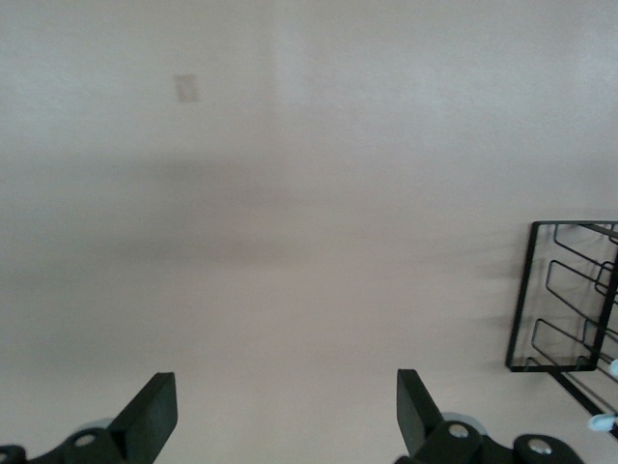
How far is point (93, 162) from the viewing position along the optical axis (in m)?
0.45

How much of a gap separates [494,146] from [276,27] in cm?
29.4

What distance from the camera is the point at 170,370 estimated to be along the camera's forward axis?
536 millimetres

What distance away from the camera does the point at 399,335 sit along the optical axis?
53.1cm

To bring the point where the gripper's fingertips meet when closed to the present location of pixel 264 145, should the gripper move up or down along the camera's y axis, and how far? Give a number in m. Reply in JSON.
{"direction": "up", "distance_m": 0.171}

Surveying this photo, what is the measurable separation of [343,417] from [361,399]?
0.04 metres

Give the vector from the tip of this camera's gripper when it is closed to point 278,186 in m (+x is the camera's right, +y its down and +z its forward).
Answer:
(-0.031, -0.124, 0.300)

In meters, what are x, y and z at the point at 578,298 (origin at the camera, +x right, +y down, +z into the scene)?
(0.376, 0.087, 0.523)

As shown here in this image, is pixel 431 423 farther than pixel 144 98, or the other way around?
pixel 144 98

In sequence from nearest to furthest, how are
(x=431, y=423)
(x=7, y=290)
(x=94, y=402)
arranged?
(x=431, y=423), (x=7, y=290), (x=94, y=402)

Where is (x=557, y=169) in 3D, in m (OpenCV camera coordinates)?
(0.311, -0.084, 0.470)

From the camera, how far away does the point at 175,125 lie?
43.9 cm

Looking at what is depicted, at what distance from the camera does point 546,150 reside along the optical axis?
46.2cm

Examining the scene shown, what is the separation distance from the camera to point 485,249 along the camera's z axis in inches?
19.60

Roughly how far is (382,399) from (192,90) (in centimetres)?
50.0

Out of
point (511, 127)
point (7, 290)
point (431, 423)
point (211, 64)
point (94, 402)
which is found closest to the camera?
point (431, 423)

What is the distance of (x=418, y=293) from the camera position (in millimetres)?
513

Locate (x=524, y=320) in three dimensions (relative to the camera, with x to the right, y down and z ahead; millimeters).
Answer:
(304, 120, 531)

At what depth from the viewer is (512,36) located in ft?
1.39

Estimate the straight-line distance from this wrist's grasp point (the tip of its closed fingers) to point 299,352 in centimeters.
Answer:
38.4

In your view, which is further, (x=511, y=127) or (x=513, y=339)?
(x=513, y=339)

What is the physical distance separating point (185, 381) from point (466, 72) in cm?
55.2

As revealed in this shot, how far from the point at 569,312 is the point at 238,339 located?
0.47 m

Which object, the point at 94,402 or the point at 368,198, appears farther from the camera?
the point at 94,402

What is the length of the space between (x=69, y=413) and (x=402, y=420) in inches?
23.71

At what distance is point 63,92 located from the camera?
0.42m

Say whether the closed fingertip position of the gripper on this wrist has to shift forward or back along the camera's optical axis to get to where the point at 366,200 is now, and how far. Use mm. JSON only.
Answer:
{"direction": "forward", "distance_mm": 309}
